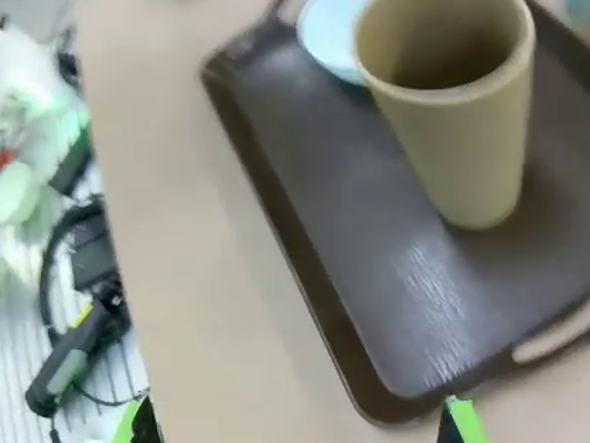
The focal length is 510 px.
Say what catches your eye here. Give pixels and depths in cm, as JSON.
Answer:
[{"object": "tan tumbler", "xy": [457, 98], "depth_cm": 20.1}]

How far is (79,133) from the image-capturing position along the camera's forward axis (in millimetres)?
800

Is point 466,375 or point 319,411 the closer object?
point 466,375

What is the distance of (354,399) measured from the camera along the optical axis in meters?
0.303

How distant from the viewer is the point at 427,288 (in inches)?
13.29

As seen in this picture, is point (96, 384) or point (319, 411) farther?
point (96, 384)

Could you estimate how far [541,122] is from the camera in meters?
0.350

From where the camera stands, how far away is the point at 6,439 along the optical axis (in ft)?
2.095

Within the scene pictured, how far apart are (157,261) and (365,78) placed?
0.293 meters

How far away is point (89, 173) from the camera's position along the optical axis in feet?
2.547

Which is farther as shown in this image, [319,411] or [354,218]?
[354,218]

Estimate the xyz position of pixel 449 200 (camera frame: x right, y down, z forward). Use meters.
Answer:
(0.094, -0.014, 0.305)

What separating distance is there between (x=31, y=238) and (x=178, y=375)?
0.524 meters

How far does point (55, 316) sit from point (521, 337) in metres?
0.630

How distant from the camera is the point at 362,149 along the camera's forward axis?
402mm

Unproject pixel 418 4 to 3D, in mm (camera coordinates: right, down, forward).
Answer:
(64, -114, 249)

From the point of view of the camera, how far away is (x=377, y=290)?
0.352 m

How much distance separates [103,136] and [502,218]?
438mm
